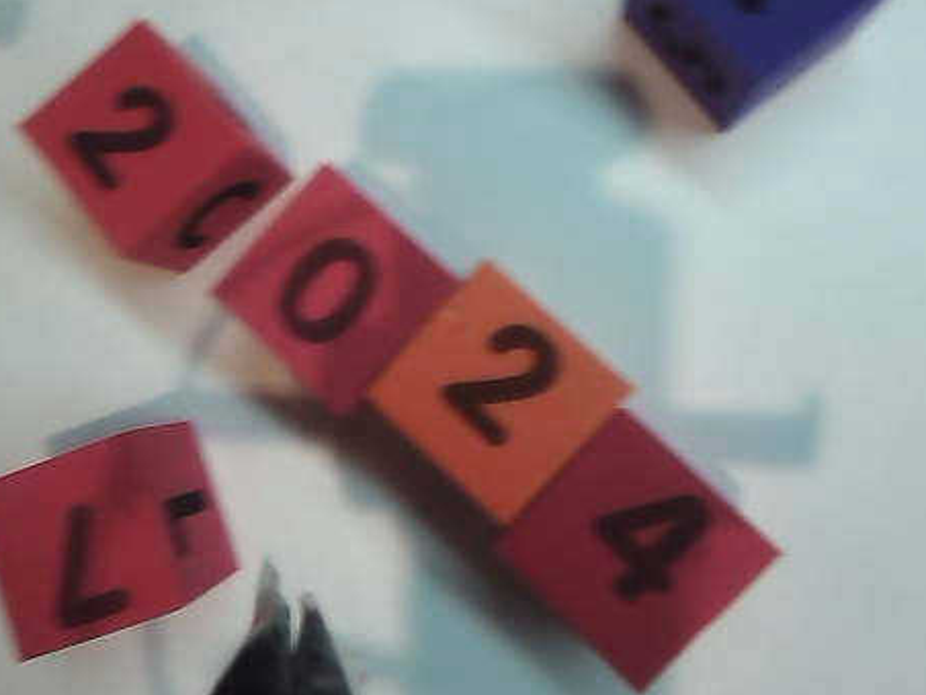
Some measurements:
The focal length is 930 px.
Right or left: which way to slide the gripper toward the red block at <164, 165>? Left.
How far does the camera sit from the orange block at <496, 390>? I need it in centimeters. Approx. 24.4 centimeters.
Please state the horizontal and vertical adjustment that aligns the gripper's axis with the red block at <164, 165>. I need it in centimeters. Left 5.5 centimeters / down 3.1 centimeters.
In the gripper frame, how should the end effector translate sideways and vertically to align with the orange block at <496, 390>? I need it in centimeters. Right 3.7 centimeters / down 7.3 centimeters.
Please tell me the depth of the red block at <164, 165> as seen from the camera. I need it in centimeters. Approx. 26.4 centimeters.
